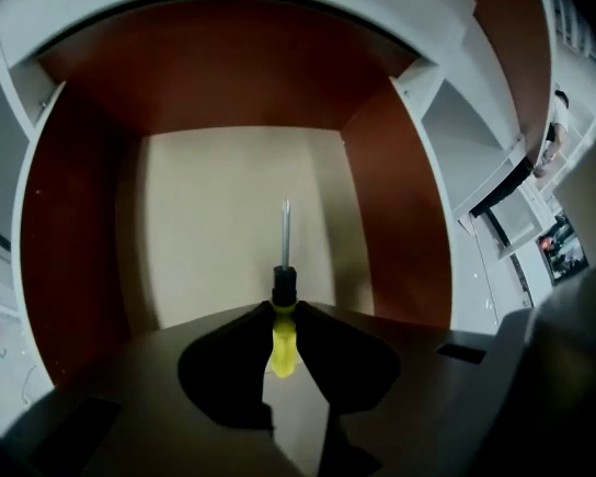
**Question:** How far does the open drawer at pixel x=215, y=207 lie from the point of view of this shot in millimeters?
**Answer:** 136

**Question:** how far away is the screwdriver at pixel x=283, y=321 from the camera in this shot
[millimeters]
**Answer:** 104

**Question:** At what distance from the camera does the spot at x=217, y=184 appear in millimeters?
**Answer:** 136

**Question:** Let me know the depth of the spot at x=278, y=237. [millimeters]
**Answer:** 154

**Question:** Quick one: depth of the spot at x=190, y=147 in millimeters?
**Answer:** 126

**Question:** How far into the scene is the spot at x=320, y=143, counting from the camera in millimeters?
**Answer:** 173

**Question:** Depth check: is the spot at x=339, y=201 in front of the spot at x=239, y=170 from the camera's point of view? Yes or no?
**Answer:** No.

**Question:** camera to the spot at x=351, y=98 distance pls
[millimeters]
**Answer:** 128

